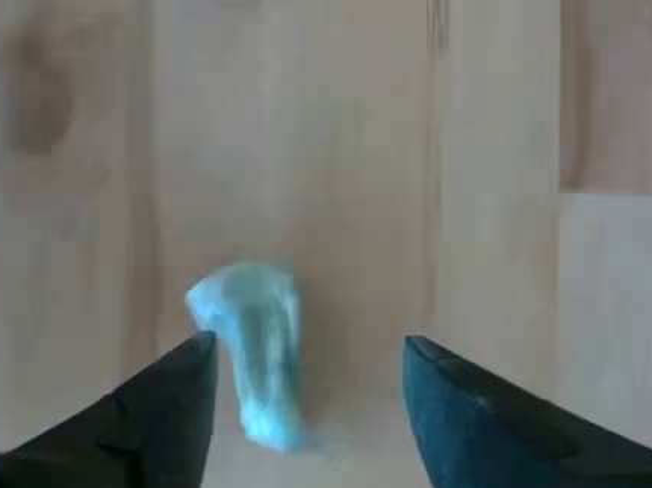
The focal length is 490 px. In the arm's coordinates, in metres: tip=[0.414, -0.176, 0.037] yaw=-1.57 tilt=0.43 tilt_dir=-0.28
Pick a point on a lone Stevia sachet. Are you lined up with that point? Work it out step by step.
Lone Stevia sachet: pixel (256, 355)
Spot straight below the gripper: (301, 355)
Gap right in the picture ≈ -0.012 m
Gap up in the picture ≈ 0.000 m
Picture right, in the arm's axes = (cos(yaw), sin(yaw)) = (cos(-1.57), sin(-1.57)) = (0.001, -1.000)
Picture up, in the arm's axes = (-sin(yaw), cos(yaw)) = (1.000, 0.001)
Move = gap right * picture right + gap up * picture up = -0.012 * (0.001, -1.000) + 0.000 * (1.000, 0.001) = (0.000, 0.012) m
New position = tip + move = (0.414, -0.176) + (0.000, 0.012) = (0.414, -0.164) m
Length of the move = sqrt(0.000^2 + 0.012^2) = 0.012 m
Lined up (within 0.02 m)? 0.012 < 0.02, so yes
